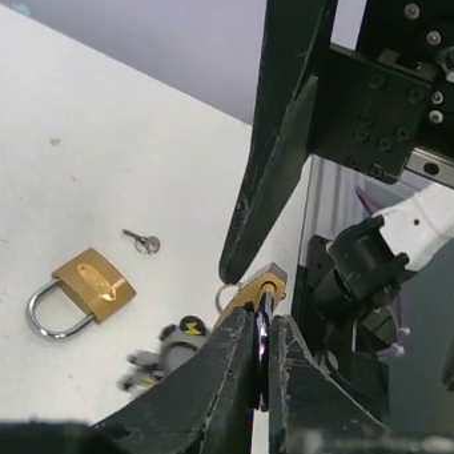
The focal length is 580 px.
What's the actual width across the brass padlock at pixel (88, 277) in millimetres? about 60 millimeters
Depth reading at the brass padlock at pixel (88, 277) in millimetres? about 560 millimeters
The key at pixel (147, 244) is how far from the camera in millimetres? about 631 millimeters
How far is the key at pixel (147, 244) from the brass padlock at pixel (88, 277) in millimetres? about 89 millimeters
